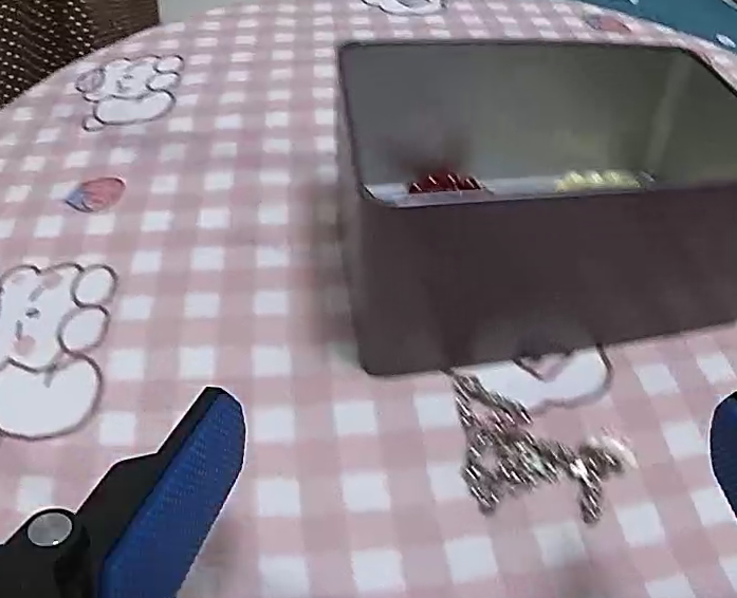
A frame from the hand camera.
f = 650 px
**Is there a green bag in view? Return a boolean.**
false

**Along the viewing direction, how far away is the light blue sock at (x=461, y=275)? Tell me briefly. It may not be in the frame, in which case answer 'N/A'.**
N/A

